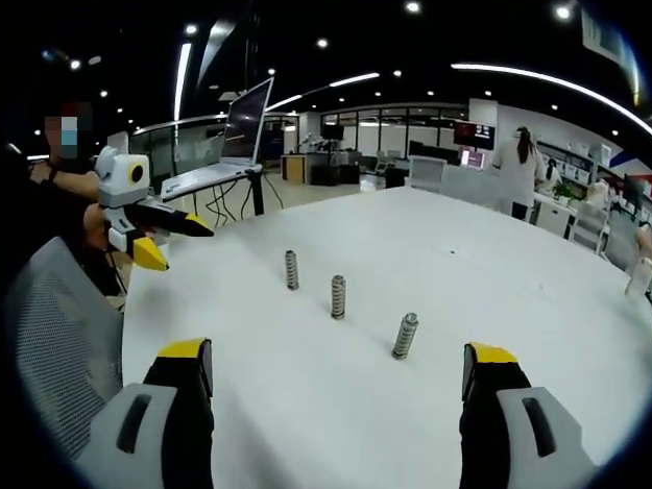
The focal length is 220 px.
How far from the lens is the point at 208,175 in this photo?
1.623 feet

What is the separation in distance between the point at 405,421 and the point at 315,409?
7.8cm

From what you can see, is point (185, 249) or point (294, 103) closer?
point (185, 249)

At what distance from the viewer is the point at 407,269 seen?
0.356 m

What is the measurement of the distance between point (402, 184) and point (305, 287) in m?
4.342

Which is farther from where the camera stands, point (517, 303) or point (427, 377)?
point (517, 303)

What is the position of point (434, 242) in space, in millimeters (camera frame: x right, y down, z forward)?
(243, -6, 454)

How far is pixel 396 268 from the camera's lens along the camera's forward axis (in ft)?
1.186

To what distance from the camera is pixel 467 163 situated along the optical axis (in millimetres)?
2566

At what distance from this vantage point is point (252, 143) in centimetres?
49.6

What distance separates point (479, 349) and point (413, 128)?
623.6 centimetres

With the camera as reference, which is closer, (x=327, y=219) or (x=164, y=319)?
(x=164, y=319)

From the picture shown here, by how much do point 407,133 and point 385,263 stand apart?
5872 mm

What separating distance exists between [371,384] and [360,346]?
0.049m

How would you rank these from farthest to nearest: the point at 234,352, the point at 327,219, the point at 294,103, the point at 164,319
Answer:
the point at 294,103
the point at 327,219
the point at 164,319
the point at 234,352

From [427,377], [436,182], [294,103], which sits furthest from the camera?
[294,103]

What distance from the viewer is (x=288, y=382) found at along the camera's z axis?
17.6cm

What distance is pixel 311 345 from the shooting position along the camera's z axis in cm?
21.9

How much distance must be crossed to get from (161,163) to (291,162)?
11.589 feet

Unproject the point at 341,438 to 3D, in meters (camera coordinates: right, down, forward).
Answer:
(0.011, 0.152, 0.123)

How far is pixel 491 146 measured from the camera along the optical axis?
7.056 ft

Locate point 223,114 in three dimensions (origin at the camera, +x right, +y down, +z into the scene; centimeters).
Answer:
(-278.7, -352.6, 475.0)

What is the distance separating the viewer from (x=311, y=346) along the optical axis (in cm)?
21.8
